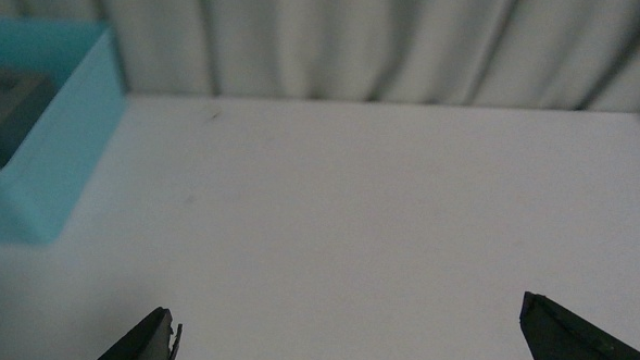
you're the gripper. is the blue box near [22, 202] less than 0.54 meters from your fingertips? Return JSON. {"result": true}
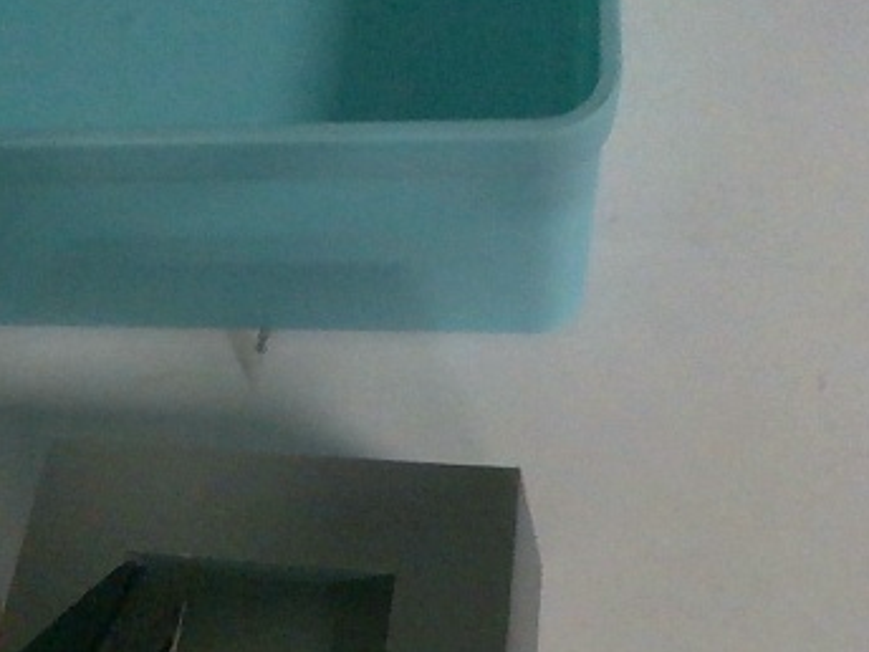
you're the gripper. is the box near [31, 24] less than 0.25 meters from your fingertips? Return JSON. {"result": false}
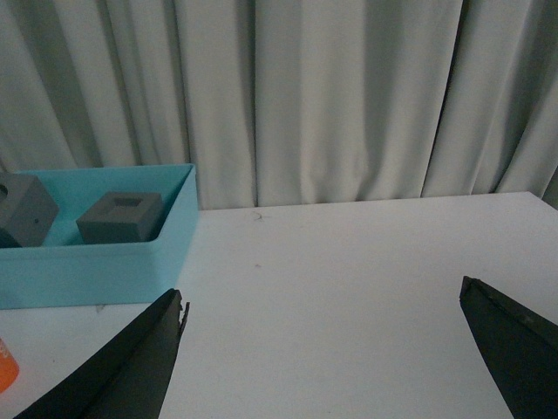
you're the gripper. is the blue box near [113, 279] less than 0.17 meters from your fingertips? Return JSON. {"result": false}
